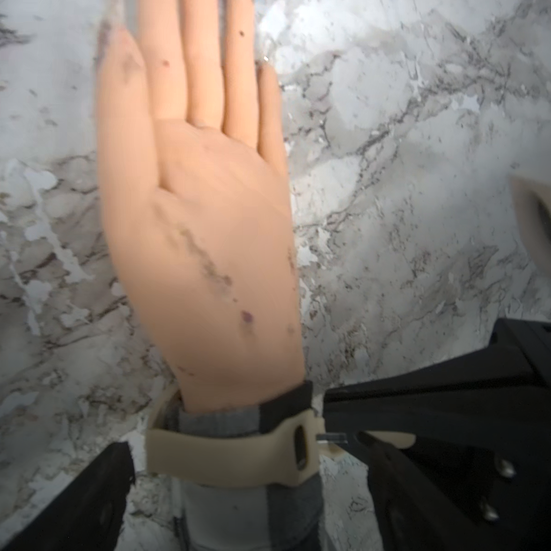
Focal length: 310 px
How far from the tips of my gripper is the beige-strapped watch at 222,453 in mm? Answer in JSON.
{"result_mm": 11}
